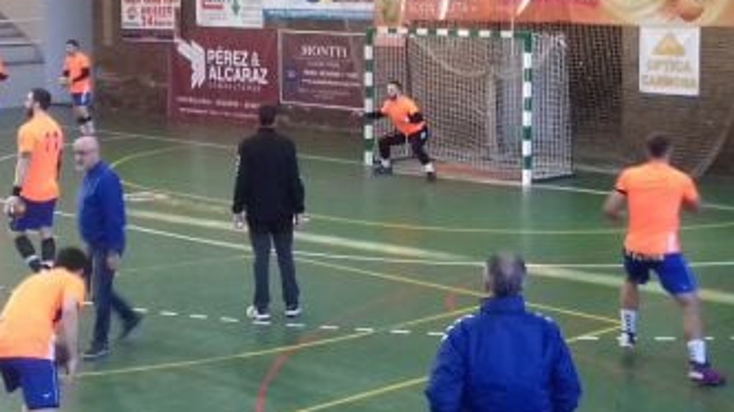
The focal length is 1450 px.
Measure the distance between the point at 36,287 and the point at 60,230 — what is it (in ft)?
30.5

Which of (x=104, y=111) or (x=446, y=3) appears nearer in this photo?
(x=446, y=3)

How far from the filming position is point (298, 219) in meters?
12.8

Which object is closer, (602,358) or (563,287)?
(602,358)

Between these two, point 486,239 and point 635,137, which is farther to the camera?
point 635,137

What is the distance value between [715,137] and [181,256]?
992cm

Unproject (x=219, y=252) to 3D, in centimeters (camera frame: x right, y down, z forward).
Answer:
(-165, 52, 1623)

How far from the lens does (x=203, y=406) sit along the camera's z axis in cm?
1047

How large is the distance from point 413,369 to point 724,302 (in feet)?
12.8

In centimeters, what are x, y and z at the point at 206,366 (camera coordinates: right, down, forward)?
(-127, 127, 1152)

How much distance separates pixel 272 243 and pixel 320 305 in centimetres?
83

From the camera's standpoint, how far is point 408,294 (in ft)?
46.5

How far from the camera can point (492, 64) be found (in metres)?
23.8

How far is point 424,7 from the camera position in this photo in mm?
26033

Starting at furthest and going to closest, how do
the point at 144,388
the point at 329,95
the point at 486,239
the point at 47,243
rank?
the point at 329,95 > the point at 486,239 > the point at 47,243 > the point at 144,388

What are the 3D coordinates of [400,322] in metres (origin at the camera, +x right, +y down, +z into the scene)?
(0.29, 1.04, 13.03)

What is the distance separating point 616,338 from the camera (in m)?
12.5

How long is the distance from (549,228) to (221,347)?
6.79 m

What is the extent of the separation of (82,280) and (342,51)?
1967cm

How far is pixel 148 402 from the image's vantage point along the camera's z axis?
10.6 m

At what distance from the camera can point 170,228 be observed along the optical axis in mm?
17775

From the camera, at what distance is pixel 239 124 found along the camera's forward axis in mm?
30109

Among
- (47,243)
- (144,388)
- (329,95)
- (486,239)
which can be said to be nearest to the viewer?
(144,388)
